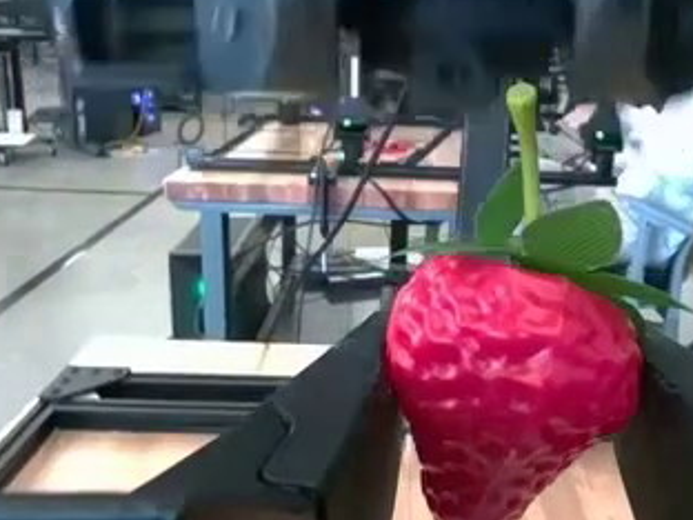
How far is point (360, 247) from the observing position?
3.21 m

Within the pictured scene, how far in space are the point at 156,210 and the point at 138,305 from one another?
1501 mm

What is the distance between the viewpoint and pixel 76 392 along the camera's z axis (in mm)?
688

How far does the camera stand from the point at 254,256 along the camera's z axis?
2.35 meters

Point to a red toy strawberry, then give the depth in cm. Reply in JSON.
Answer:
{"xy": [514, 383], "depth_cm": 8.6}

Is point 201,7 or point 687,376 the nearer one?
point 687,376

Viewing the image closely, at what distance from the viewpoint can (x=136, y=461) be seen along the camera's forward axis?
2.025ft

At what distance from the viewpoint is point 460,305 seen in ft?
0.30

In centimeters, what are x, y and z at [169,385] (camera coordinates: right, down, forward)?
(-16.4, 11.8, 71.1)

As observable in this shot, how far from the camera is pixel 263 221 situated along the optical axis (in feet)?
8.08

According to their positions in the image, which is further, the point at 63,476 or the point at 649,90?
the point at 63,476

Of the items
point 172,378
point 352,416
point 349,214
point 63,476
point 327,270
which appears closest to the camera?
point 352,416

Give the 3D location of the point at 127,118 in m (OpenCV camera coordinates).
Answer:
(-1.690, -1.111, 5.845)

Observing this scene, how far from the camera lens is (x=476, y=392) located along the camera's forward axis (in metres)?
0.09

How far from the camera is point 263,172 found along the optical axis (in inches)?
70.00

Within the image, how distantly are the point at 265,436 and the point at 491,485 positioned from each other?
0.04m

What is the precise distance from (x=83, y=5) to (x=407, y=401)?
0.420 feet

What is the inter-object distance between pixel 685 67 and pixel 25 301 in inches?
136.85
